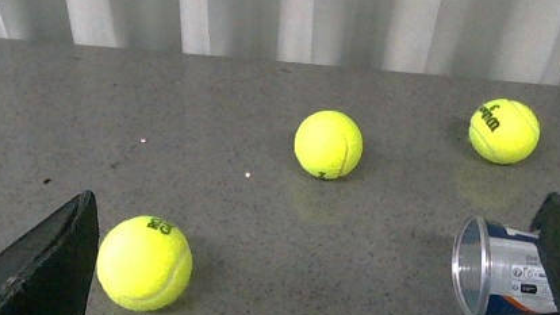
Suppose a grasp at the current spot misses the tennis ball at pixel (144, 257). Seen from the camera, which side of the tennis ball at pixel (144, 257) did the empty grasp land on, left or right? Right.
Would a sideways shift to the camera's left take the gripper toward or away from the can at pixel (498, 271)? Away from.
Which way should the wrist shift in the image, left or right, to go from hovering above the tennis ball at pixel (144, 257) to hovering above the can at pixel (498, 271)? Right.
